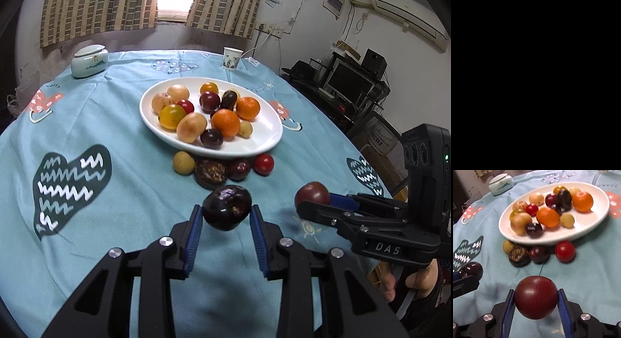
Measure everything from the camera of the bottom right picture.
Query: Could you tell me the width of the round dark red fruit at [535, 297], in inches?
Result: 1.5 inches
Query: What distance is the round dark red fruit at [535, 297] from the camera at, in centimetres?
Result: 9.8 centimetres
